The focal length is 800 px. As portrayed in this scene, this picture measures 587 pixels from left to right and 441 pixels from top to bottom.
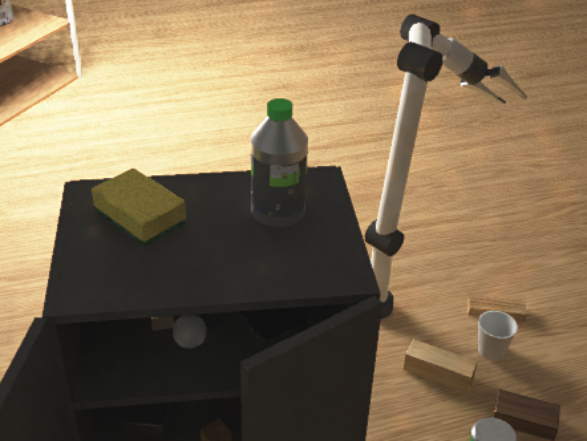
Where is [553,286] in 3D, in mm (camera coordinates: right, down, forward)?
(571, 144, 1787)

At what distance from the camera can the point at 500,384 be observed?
1.562m

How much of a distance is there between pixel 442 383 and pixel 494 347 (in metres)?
0.125

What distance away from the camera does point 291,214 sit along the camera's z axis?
0.978 m

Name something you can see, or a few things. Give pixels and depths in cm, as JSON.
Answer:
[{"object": "block", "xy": [527, 415], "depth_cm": 146.2}, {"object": "bottle", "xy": [279, 168], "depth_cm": 93.1}]

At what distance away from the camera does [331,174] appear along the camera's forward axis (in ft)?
3.532

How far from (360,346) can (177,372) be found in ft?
0.775

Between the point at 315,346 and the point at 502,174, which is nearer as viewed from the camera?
the point at 315,346

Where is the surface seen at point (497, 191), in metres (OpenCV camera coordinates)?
(0.520, -0.073, 2.062)

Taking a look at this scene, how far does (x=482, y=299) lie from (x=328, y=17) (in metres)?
1.507

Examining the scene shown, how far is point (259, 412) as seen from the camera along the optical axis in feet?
2.804

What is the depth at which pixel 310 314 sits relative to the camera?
3.513 ft

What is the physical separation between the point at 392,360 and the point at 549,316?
0.367 metres

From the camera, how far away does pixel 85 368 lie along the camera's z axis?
98.5 centimetres

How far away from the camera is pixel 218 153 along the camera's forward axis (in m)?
2.174

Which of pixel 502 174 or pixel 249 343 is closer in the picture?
pixel 249 343

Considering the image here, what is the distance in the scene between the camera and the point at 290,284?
0.903m
